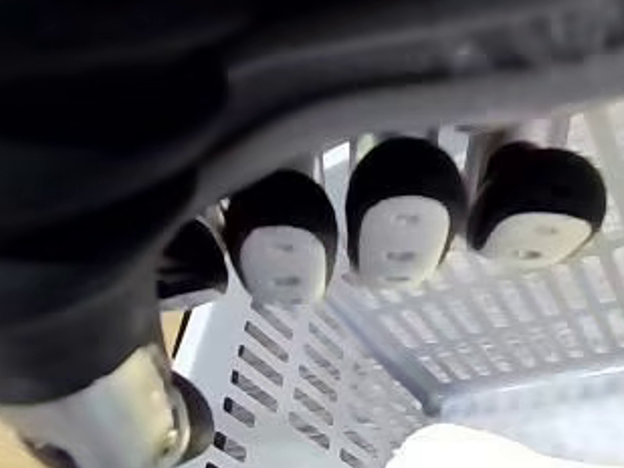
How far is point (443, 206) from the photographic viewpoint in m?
0.101

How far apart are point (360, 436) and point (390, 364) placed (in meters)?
0.050

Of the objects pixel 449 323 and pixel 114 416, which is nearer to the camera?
pixel 114 416

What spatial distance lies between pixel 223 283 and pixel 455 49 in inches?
2.30

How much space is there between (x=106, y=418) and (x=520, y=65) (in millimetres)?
69

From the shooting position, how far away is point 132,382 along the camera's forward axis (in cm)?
8.0

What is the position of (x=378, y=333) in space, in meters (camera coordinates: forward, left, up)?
(0.352, -0.039, -0.058)

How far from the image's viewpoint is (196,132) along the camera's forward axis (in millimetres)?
63

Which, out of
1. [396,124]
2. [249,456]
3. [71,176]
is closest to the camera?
[71,176]

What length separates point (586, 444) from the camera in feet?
1.076

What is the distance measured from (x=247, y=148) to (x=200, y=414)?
6.1 cm

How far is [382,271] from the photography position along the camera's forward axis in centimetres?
11.1

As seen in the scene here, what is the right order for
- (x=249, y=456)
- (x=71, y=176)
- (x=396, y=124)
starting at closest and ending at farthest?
(x=71, y=176), (x=396, y=124), (x=249, y=456)

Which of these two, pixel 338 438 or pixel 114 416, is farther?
pixel 338 438

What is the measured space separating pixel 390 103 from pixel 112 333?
4.3 cm

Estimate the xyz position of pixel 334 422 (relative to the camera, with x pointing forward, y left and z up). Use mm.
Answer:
(315, -12, -100)

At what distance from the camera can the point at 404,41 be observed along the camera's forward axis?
0.068 meters

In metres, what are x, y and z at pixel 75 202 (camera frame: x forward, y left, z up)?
(0.058, 0.023, 0.003)

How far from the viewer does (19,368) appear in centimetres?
6.9

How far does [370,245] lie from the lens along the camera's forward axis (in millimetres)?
106

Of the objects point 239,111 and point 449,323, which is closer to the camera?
point 239,111

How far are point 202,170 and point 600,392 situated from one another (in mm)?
335

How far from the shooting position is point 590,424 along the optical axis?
1.098 ft
